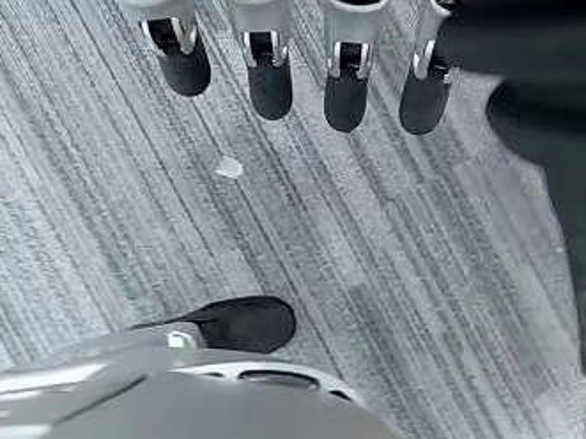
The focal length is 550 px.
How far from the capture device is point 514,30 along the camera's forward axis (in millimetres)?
57

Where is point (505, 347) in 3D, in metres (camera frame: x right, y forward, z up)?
(0.241, 0.611, -0.146)

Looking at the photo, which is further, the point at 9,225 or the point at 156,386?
the point at 9,225

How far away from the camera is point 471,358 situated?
1.984 feet

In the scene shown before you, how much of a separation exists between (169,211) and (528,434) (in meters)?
0.468

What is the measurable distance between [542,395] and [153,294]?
1.467 ft

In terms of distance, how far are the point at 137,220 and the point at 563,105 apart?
1.814 ft

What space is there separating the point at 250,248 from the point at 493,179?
0.289 meters

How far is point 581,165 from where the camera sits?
57 mm

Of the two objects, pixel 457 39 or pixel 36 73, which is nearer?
pixel 457 39

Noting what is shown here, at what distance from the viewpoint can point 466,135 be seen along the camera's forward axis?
2.084 feet

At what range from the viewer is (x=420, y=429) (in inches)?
23.13

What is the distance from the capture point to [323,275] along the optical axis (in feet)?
1.949

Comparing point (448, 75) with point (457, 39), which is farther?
point (448, 75)

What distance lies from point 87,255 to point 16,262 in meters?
0.068

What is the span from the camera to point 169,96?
0.596 m

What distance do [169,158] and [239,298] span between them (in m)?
0.165

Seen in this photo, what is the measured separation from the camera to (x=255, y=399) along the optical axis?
13.8 centimetres

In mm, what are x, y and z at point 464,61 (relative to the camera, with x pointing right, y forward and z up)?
(20, 65, 18)

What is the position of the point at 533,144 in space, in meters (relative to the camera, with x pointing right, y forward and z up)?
(0.027, 0.062, 0.008)

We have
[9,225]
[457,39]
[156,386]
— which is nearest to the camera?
[457,39]

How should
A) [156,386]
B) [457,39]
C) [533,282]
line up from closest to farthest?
[457,39]
[156,386]
[533,282]

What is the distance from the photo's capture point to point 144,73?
594 millimetres
